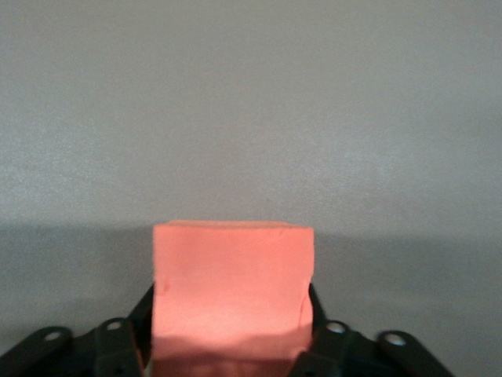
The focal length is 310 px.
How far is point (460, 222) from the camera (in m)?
0.19
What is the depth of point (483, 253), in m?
0.19
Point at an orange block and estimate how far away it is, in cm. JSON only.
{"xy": [232, 308], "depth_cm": 11.5}
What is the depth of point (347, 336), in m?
0.11
